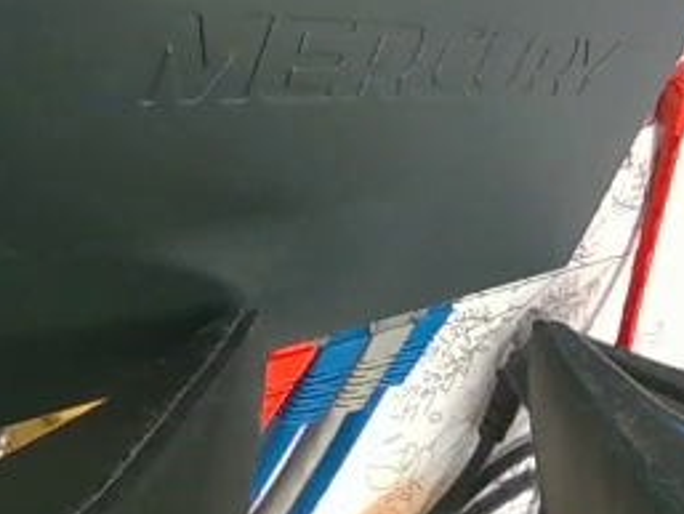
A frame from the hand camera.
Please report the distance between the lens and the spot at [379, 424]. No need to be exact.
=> 0.27m.
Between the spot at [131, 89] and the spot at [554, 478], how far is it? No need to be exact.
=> 0.07m.
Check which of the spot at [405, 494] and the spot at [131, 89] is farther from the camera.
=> The spot at [405, 494].
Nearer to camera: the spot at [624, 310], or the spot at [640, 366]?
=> The spot at [640, 366].
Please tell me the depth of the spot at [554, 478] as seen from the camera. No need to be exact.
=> 0.12m.
